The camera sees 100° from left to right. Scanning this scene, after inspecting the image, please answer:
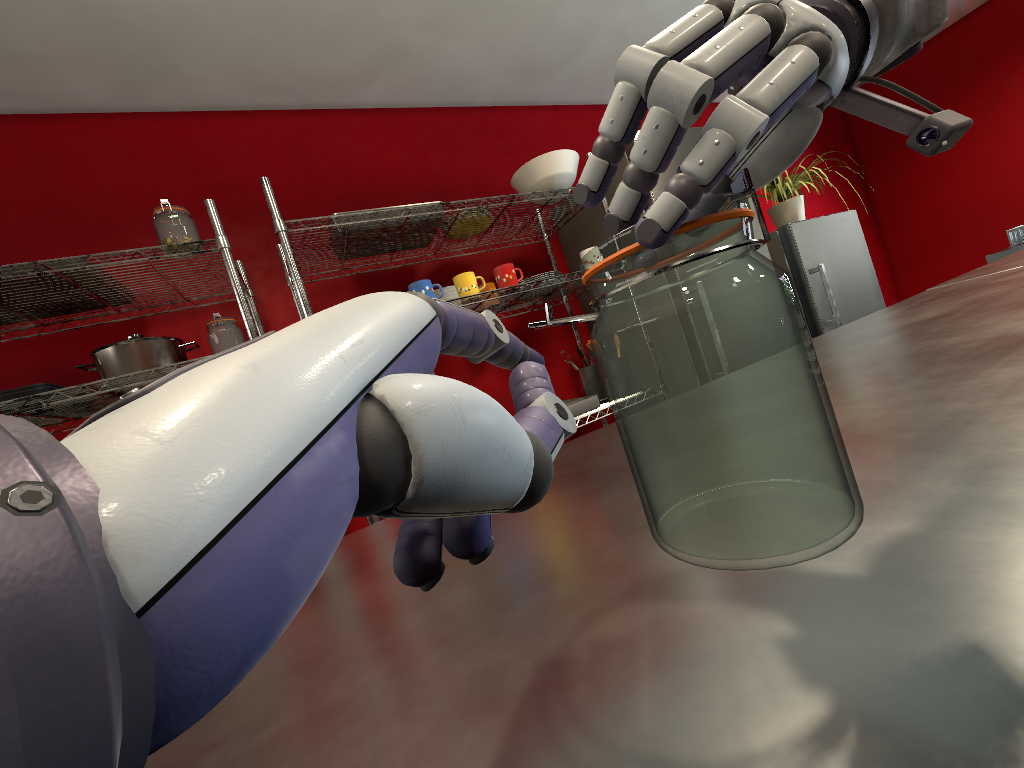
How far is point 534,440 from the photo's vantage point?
0.405 ft

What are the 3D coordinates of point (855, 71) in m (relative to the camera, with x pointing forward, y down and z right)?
(0.251, -0.184, 0.202)

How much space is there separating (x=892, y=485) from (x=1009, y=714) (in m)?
0.14

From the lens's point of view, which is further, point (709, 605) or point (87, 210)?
point (87, 210)

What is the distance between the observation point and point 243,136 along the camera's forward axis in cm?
172.8

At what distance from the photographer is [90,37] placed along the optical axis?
1.29 meters

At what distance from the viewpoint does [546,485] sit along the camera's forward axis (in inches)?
4.74

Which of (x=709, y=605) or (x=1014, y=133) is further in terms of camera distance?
(x=1014, y=133)

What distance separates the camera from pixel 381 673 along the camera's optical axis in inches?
7.93

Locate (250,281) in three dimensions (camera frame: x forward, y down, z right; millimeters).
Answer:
(1677, -402, -1025)

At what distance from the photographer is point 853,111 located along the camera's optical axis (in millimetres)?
266

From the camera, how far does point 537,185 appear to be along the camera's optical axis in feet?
5.45

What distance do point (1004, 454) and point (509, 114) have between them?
251.8 cm

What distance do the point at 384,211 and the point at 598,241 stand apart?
1.01 m

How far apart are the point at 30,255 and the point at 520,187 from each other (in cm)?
170.1

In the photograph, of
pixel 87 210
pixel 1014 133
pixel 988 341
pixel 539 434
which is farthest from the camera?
pixel 1014 133

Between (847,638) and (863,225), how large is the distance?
4584mm

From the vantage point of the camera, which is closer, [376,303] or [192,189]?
[376,303]

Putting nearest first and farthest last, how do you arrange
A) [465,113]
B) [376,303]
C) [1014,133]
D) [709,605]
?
1. [376,303]
2. [709,605]
3. [465,113]
4. [1014,133]

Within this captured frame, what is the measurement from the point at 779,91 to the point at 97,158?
2.20 m

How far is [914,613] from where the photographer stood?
139 mm

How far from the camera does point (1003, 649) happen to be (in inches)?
4.65

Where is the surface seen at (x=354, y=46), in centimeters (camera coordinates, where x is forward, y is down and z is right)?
(161.4, -127.4, -59.5)
